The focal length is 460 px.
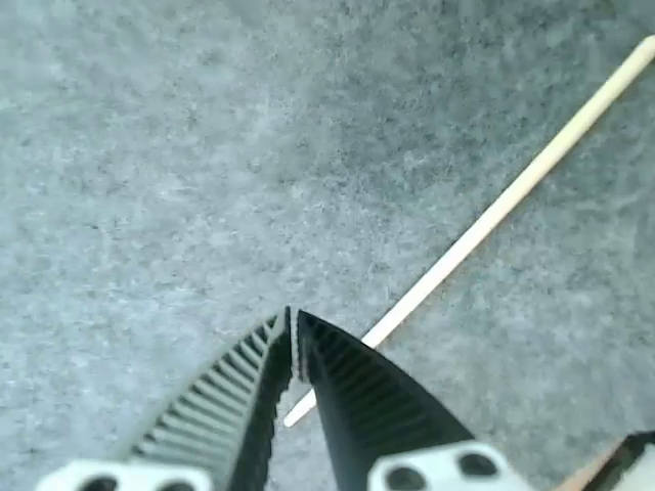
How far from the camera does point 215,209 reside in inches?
6.91

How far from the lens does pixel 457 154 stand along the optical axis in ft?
0.514

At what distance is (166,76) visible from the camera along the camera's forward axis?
162 mm

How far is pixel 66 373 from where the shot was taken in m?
0.211

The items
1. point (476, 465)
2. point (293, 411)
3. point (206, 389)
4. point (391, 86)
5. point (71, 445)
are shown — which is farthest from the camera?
point (71, 445)

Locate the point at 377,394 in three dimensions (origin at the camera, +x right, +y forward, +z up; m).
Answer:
(0.011, 0.096, -0.031)

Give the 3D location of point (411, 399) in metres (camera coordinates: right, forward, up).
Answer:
(0.018, 0.094, -0.031)

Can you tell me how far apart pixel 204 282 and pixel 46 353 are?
0.087 metres

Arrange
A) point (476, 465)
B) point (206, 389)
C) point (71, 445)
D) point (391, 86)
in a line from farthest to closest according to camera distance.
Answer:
point (71, 445), point (391, 86), point (206, 389), point (476, 465)

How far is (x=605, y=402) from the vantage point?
0.582ft

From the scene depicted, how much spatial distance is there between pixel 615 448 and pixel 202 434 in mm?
174

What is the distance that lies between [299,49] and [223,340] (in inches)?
4.59

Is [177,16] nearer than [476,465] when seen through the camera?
No

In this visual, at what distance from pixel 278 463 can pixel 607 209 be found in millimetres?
168

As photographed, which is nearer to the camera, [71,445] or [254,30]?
[254,30]

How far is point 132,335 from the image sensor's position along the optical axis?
0.199m

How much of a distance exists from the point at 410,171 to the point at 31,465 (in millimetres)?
236

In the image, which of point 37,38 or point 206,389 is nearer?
point 206,389

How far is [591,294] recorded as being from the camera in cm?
16.5

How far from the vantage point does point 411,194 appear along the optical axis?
163 mm

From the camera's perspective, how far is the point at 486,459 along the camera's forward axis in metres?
0.075

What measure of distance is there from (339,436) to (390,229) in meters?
0.092

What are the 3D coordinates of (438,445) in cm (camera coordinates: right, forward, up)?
(2.0, 8.0, -3.4)
